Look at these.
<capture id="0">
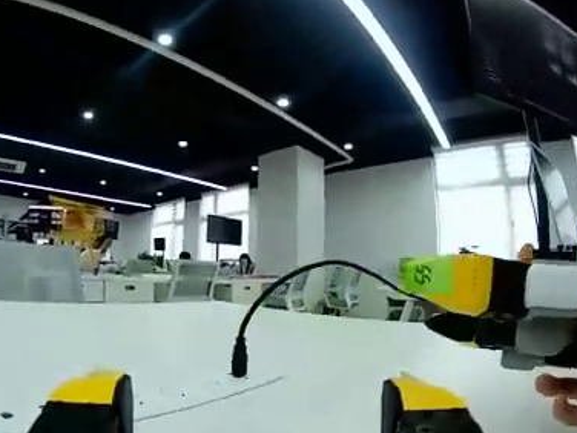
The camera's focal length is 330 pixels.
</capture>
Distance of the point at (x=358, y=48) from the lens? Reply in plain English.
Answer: The distance from the camera to the point at (x=358, y=48) is 2.68 m.
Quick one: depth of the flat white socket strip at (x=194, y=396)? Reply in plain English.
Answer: In camera coordinates, the flat white socket strip at (x=194, y=396) has a depth of 0.25 m.
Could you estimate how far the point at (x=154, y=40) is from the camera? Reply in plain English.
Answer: The z-distance from the camera to the point at (x=154, y=40) is 2.19 m.
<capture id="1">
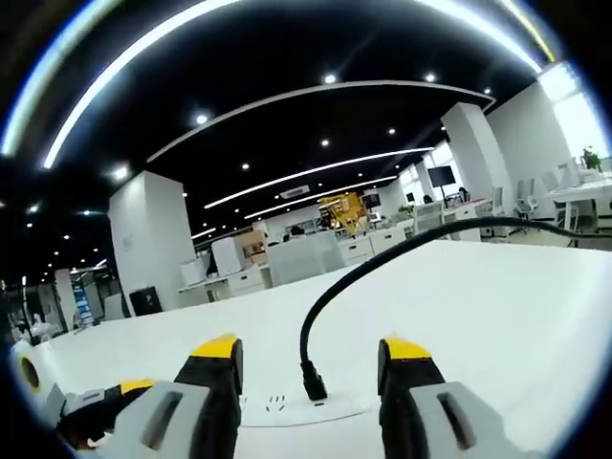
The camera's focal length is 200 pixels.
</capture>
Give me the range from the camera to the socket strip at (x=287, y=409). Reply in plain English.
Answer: The estimated depth of the socket strip at (x=287, y=409) from the camera is 0.14 m.
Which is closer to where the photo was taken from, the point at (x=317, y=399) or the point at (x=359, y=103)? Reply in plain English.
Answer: Checking the point at (x=317, y=399) against the point at (x=359, y=103), the one with less depth is the point at (x=317, y=399).
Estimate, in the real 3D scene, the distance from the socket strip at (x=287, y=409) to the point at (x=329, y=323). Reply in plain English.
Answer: Straight-line distance, the socket strip at (x=287, y=409) to the point at (x=329, y=323): 0.19 m.
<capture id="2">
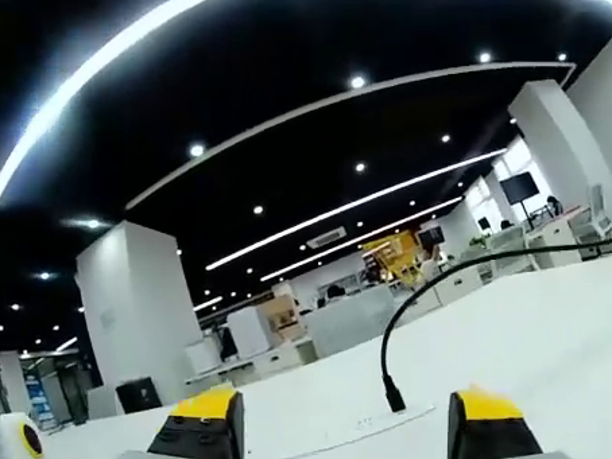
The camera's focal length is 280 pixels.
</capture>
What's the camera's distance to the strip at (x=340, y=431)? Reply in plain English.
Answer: The distance between the camera and the strip at (x=340, y=431) comes out to 0.27 m.
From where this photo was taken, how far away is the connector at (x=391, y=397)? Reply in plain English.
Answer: Along the camera's viewing axis, the connector at (x=391, y=397) is 0.25 m out.
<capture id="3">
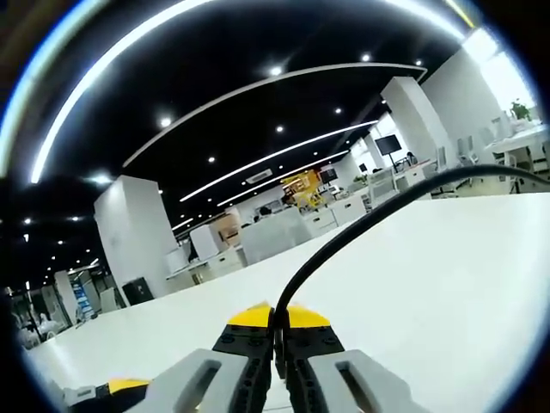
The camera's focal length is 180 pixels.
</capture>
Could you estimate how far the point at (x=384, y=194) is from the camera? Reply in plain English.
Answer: From where the picture was taken, the point at (x=384, y=194) is about 1.94 m away.
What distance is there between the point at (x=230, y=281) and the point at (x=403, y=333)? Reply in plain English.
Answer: The real-world distance between the point at (x=230, y=281) and the point at (x=403, y=333) is approximately 0.55 m.
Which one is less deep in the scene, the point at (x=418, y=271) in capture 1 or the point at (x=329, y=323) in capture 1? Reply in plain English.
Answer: Between the point at (x=418, y=271) in capture 1 and the point at (x=329, y=323) in capture 1, the lens is nearest to the point at (x=329, y=323) in capture 1.
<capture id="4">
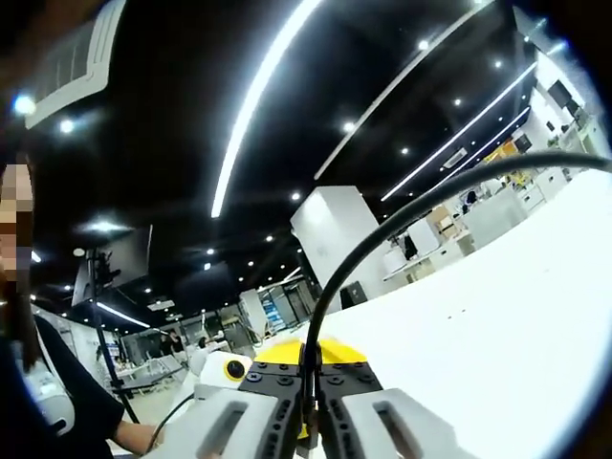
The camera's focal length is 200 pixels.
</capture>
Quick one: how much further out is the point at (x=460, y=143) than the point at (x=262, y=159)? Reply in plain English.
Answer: From the camera, the point at (x=460, y=143) is more distant than the point at (x=262, y=159) by 1.18 m.
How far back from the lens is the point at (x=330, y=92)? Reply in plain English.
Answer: From where the picture was taken, the point at (x=330, y=92) is about 1.95 m away.
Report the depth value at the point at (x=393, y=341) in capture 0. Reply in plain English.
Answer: Looking through the camera, the point at (x=393, y=341) in capture 0 is about 0.49 m away.
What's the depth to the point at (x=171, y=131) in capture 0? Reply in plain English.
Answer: The point at (x=171, y=131) in capture 0 appears at a camera distance of 4.19 m.
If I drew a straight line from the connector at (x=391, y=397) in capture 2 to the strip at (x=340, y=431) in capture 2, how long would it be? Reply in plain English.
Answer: The actual distance between the connector at (x=391, y=397) in capture 2 and the strip at (x=340, y=431) in capture 2 is close to 0.08 m.
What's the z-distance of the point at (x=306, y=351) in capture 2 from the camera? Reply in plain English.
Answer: The image puts the point at (x=306, y=351) in capture 2 at a depth of 2.19 m.
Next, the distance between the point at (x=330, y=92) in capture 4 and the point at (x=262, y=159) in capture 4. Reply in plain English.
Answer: The actual distance between the point at (x=330, y=92) in capture 4 and the point at (x=262, y=159) in capture 4 is close to 1.30 m.
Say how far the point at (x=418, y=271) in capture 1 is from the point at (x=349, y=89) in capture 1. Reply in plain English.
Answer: distance from the point at (x=418, y=271) in capture 1 to the point at (x=349, y=89) in capture 1 is roughly 3.04 m
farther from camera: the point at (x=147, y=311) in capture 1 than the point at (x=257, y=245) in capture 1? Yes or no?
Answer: No.
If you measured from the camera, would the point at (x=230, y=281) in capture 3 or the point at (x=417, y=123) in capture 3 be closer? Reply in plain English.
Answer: Depth-wise, of the point at (x=230, y=281) in capture 3 and the point at (x=417, y=123) in capture 3, the nearer is the point at (x=230, y=281) in capture 3.
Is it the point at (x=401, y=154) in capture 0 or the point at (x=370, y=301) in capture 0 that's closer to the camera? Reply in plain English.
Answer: In the depth comparison of the point at (x=401, y=154) in capture 0 and the point at (x=370, y=301) in capture 0, the closer one is the point at (x=370, y=301) in capture 0.
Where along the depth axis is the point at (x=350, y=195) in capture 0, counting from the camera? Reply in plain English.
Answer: The point at (x=350, y=195) in capture 0 is at a depth of 5.37 m.
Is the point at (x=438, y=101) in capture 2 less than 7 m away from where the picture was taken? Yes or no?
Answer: Yes.
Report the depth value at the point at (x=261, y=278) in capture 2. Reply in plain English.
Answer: The point at (x=261, y=278) in capture 2 appears at a camera distance of 4.75 m.
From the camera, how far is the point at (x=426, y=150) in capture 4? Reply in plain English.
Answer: The camera depth at the point at (x=426, y=150) in capture 4 is 3.85 m.
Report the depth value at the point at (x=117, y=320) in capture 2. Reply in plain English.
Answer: The estimated depth of the point at (x=117, y=320) in capture 2 from the camera is 2.35 m.
